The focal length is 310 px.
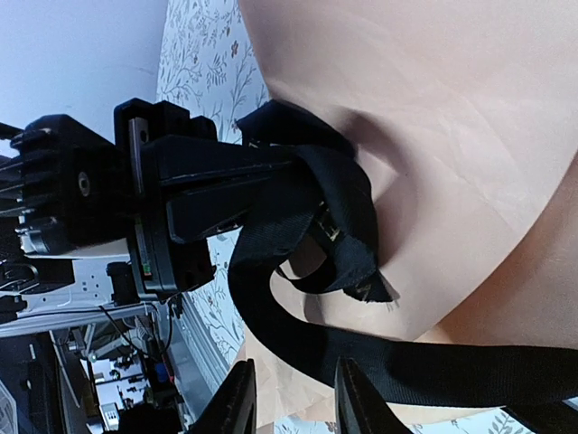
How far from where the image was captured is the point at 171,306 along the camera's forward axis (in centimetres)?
64.1

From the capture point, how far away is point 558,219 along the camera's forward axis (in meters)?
0.078

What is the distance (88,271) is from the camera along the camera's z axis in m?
0.462

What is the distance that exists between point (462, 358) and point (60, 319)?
0.996 metres

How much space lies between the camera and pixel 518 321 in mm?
92

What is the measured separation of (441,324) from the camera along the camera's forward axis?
4.73 inches

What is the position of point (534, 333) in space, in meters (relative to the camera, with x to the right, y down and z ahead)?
(0.093, 0.045, 0.086)

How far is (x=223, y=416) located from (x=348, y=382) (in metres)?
0.035

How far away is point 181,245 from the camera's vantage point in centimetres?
13.5

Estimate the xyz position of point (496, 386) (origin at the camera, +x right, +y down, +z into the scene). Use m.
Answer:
(0.079, 0.065, 0.087)

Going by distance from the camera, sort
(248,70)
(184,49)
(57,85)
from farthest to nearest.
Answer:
(57,85)
(184,49)
(248,70)

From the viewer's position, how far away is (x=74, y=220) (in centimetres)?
6.5

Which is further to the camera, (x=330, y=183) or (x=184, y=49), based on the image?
(x=184, y=49)

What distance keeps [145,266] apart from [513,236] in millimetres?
155

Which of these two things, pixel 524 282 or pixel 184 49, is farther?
pixel 184 49

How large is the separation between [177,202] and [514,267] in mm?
138

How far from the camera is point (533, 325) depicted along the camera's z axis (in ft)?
0.284
